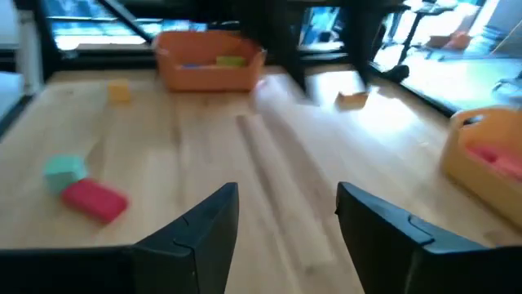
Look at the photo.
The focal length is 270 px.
Wider than 0.08 m? I mean the red block located at x=90, y=197.
no

